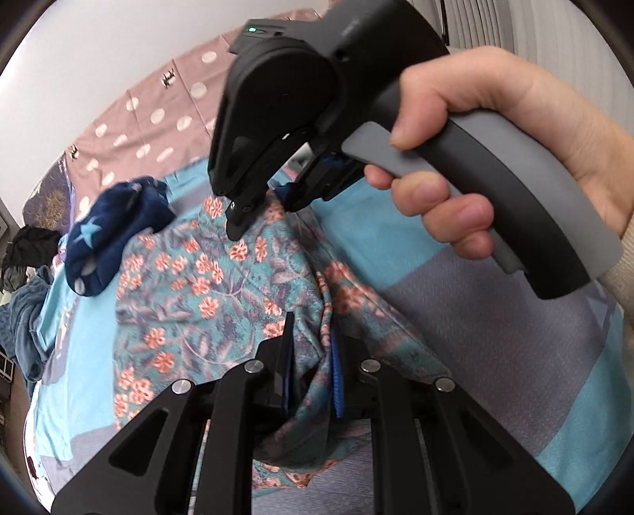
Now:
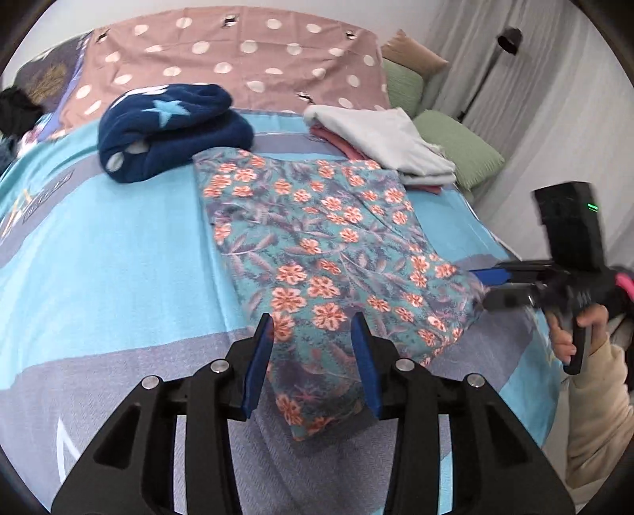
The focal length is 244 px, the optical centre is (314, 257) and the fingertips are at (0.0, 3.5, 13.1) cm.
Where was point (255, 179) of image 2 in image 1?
[142, 265]
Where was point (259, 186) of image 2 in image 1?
[145, 270]
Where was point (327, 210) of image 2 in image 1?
[196, 276]
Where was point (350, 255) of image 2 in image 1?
[192, 340]
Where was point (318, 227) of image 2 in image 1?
[179, 306]
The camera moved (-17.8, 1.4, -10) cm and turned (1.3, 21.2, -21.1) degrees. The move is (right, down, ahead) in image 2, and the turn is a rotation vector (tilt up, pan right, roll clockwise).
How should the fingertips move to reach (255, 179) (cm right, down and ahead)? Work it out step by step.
In image 1: (142, 265)
Lens distortion: too large to triangulate
Depth ≈ 24.4 cm
Right of the camera ≈ -6.2 cm
Down from the camera ≈ -8.3 cm
Offset = (right, down, depth) - fingertips = (-6.2, -8.3, 24.4) - (0.0, 3.5, 13.1) = (-6.2, -11.8, 11.3) cm
Is that point where the fingertips would close? no
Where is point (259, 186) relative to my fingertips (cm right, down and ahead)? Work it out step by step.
In image 1: (145, 270)
Lens distortion: too large to triangulate
Depth ≈ 24.0 cm
Right of the camera ≈ -5.6 cm
Down from the camera ≈ -7.4 cm
Offset = (right, down, depth) - fingertips = (-5.6, -7.4, 24.0) - (0.0, 3.5, 13.1) = (-5.6, -10.9, 10.9) cm
Is that point where the fingertips would close? no
